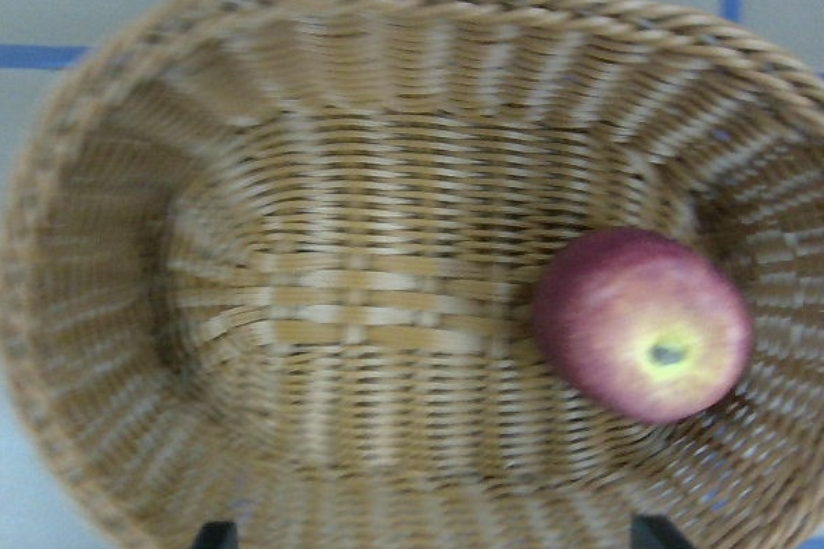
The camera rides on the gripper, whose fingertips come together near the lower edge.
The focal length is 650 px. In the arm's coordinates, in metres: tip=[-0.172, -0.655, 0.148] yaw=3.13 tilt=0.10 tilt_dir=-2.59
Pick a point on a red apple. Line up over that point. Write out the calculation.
Red apple: at (644, 325)
Spot straight below the gripper: (384, 408)
Offset right in the image ≈ 0.091 m
Offset up in the image ≈ 0.043 m
Image right, in the arm's axes = (cos(yaw), sin(yaw)) = (cos(3.13), sin(3.13)) = (-1.000, 0.012)
Image up, in the arm's axes = (-sin(yaw), cos(yaw)) = (-0.012, -1.000)
Move = offset right · image right + offset up · image up = 0.091 · (-1.000, 0.012) + 0.043 · (-0.012, -1.000) = (-0.092, -0.042) m
Target = tip + move = (-0.172, -0.655) + (-0.092, -0.042) = (-0.264, -0.697) m
Length of the move = √((-0.092)² + (-0.042)²) = 0.101 m
Already lined up (within 0.02 m)? 0.101 ≥ 0.02, so no
